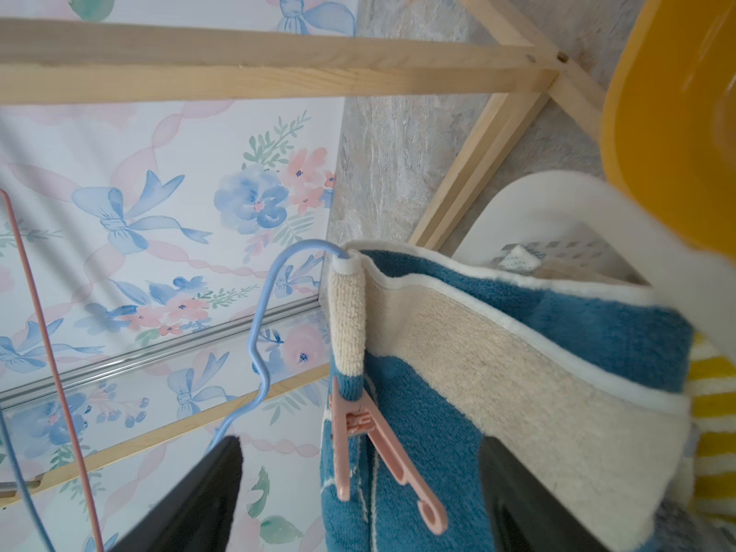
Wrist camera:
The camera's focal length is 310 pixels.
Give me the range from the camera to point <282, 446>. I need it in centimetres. about 74.7 centimetres
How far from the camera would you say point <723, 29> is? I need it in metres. about 0.130 metres
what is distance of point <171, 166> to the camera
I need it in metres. about 0.474 metres
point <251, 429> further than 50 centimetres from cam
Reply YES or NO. YES
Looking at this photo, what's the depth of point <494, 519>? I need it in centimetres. about 9.1 centimetres
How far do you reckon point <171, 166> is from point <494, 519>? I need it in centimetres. about 55.9 centimetres
